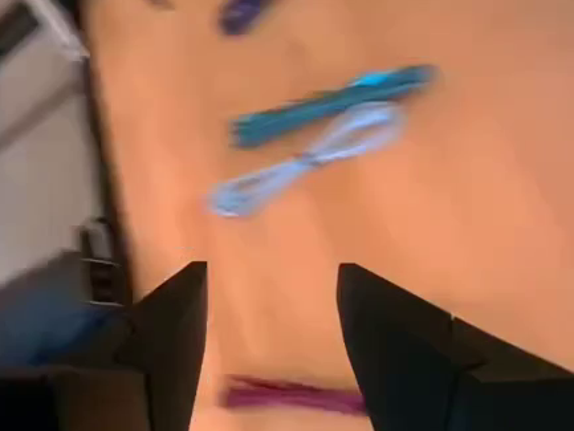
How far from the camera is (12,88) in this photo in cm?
198.4

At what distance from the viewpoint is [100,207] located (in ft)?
1.427

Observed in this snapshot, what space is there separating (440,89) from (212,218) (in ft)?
0.681

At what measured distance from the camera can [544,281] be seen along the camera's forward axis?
27.6 centimetres

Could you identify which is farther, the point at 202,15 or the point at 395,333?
the point at 202,15

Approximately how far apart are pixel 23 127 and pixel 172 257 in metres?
1.916

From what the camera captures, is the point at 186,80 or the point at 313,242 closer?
the point at 313,242

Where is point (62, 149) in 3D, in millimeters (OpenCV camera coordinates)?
(-942, -278, 1706)

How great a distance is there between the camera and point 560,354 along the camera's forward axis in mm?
265

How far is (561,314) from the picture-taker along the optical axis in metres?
0.269

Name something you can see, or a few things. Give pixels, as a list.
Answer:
- magenta cable (293, 395)

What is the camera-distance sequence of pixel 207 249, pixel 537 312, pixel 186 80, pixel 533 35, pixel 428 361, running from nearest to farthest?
pixel 428 361
pixel 537 312
pixel 533 35
pixel 207 249
pixel 186 80

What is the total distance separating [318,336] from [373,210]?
0.328ft

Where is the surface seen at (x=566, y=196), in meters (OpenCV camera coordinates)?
(0.169, -0.011, 0.282)

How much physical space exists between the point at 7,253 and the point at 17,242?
78 mm

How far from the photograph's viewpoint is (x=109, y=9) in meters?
0.511

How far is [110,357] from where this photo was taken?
5.8 centimetres

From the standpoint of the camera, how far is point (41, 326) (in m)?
0.354
